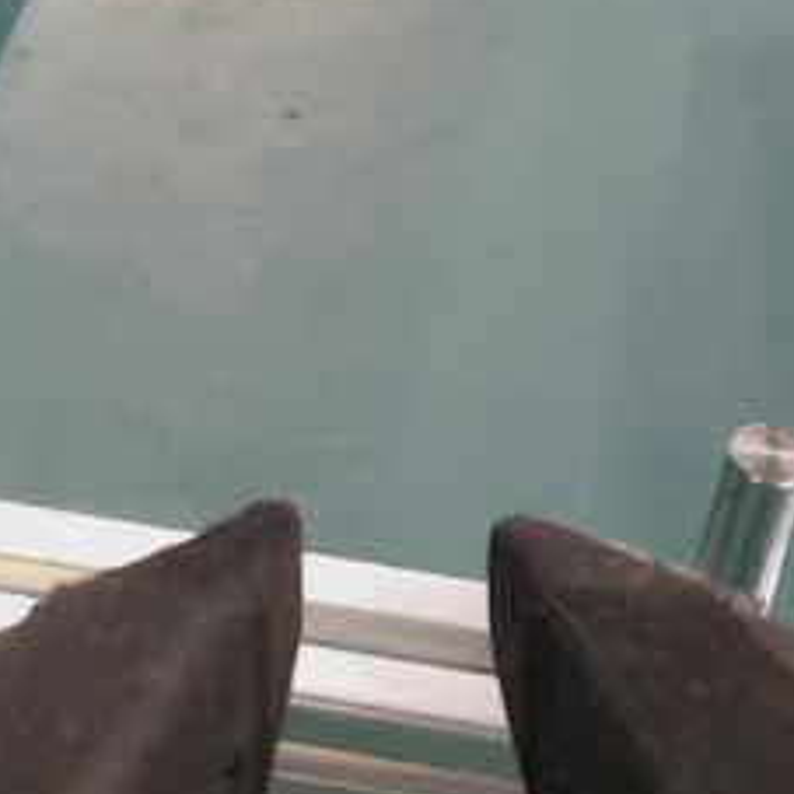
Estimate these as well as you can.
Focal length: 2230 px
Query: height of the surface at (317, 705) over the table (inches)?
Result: About 1.1 inches
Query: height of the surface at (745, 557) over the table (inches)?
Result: About 2.5 inches
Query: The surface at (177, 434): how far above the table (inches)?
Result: About 0.0 inches
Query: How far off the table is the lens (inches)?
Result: About 11.7 inches
